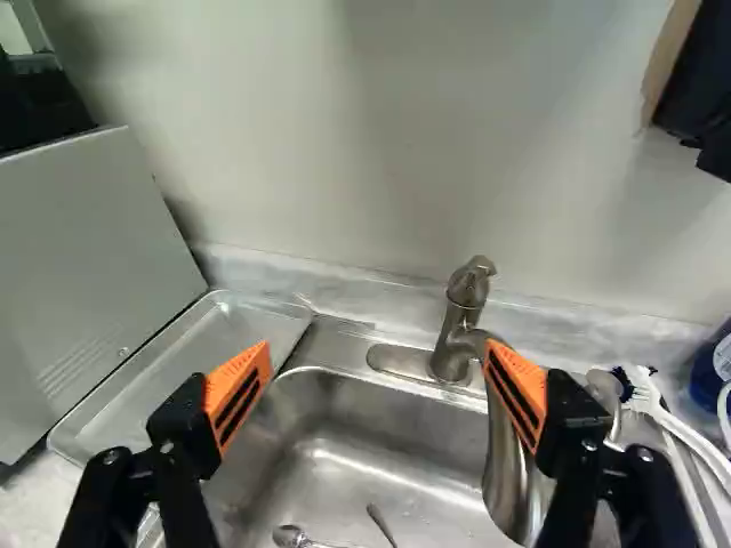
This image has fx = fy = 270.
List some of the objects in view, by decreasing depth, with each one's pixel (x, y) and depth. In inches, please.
- stainless steel sink: [331, 436]; 20.2 in
- metal tray: [221, 324]; 20.2 in
- metal spoon: [374, 512]; 18.0 in
- white dish brush: [644, 397]; 13.9 in
- metal spoon: [602, 385]; 13.5 in
- metal faucet: [513, 496]; 6.2 in

